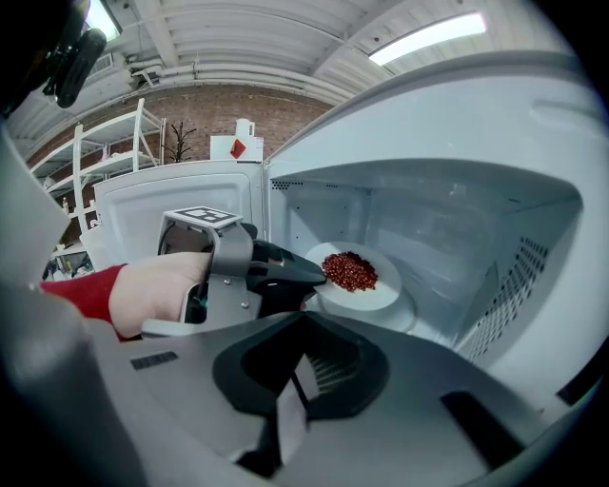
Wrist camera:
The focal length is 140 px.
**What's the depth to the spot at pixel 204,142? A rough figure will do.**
1.5 m

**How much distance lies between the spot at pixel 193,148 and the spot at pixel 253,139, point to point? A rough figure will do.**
1.0 m

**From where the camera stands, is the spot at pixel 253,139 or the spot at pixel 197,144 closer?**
the spot at pixel 253,139

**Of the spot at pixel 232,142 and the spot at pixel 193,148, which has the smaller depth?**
the spot at pixel 232,142

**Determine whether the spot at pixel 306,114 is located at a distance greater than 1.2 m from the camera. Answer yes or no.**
yes

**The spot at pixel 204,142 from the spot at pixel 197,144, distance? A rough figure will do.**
0.1 m

